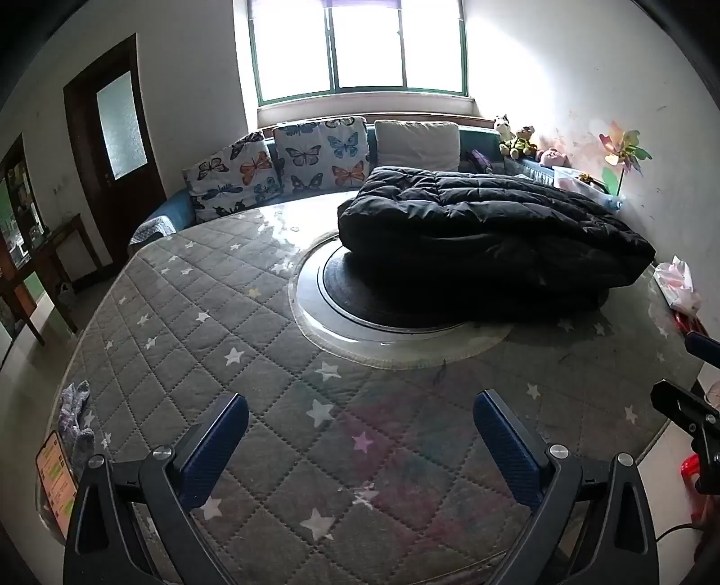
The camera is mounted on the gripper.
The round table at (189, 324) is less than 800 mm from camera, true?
yes
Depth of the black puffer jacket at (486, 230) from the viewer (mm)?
roughly 290 mm
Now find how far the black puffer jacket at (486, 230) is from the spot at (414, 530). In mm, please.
roughly 306 mm
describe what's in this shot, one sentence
A gripper is over a table with a grey quilted cover and a folded black puffer jacket on it, with a sofa and a window behind.
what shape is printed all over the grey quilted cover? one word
Stars
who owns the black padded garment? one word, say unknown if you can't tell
Unknown
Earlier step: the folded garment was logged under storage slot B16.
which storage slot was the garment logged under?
It was logged under slot B16.
